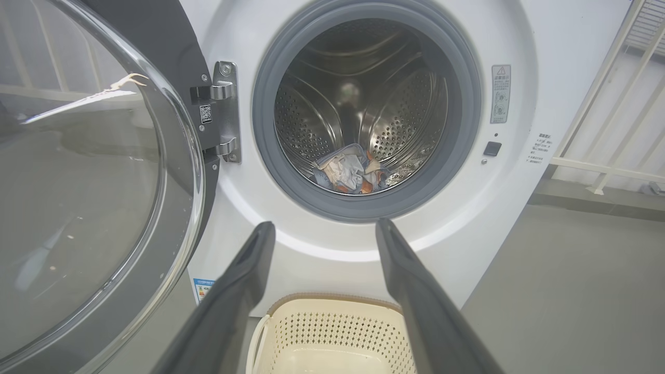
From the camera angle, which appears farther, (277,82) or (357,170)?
(357,170)

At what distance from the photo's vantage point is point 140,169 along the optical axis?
0.225 meters

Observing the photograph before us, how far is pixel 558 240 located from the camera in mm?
978

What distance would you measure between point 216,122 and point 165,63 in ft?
0.301

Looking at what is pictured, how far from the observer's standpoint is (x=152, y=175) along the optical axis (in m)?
0.240

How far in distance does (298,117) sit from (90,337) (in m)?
0.556

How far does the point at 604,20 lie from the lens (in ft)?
0.920

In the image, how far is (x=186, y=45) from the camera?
0.236 m

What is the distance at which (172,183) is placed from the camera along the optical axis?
237mm

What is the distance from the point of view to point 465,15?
29.0 centimetres

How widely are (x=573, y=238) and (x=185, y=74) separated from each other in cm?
141.2

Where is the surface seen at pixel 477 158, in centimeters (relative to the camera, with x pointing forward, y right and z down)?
(38.4, 22.1, -3.4)

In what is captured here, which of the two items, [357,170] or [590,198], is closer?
[357,170]

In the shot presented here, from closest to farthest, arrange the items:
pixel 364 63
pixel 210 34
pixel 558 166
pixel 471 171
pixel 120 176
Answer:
pixel 120 176, pixel 210 34, pixel 471 171, pixel 364 63, pixel 558 166

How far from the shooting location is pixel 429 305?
62 millimetres

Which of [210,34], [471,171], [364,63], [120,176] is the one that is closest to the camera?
[120,176]

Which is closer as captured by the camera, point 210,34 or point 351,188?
point 210,34

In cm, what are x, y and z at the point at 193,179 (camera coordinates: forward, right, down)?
(20.8, -11.4, -0.1)

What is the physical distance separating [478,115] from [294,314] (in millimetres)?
456

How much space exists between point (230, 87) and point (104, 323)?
10.69 inches

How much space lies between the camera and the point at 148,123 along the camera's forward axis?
0.214m

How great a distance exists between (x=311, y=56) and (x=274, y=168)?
1.060 feet

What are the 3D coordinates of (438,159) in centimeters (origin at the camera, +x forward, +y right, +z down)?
(40.7, 17.1, -3.4)
